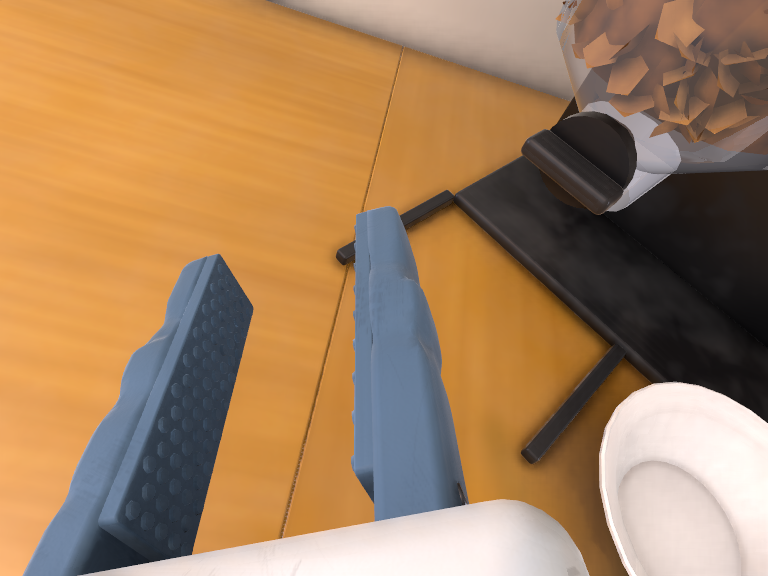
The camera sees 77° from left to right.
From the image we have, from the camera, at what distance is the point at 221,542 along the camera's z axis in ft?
0.752

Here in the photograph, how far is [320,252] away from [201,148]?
5.00 inches

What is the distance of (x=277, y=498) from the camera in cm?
24.6

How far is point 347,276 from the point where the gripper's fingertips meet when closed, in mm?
200

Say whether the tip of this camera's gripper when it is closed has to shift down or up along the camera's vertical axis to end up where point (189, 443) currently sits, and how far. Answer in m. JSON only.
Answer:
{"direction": "down", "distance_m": 0.044}

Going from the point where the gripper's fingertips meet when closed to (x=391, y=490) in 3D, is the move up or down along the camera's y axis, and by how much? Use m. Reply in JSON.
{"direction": "down", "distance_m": 0.039}

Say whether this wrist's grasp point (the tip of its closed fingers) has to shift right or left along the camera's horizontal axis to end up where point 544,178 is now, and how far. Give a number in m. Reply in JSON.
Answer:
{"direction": "right", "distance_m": 0.086}

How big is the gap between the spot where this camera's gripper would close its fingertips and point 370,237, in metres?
0.019

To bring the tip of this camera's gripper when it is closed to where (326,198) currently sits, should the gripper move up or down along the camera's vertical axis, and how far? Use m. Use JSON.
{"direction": "up", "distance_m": 0.057}

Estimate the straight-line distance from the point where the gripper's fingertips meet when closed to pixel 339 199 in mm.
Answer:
246

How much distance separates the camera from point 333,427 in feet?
0.896

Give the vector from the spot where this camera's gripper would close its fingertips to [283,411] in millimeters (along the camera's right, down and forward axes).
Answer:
(-51, 81, 135)

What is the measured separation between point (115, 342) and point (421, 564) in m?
0.269

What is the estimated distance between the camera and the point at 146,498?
0.278 ft

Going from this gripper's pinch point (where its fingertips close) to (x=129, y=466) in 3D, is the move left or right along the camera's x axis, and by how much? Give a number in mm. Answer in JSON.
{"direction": "left", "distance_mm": 39}

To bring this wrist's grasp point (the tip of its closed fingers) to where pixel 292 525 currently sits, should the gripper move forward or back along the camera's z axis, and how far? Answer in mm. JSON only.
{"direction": "forward", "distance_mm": 104}

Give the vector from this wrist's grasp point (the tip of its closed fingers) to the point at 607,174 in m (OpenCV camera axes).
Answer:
(0.106, -0.040, 0.083)

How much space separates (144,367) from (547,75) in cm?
54.5

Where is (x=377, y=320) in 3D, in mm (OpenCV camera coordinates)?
(-1, 6, 94)

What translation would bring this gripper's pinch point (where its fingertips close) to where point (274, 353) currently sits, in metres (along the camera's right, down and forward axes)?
(-0.060, 0.051, 0.153)
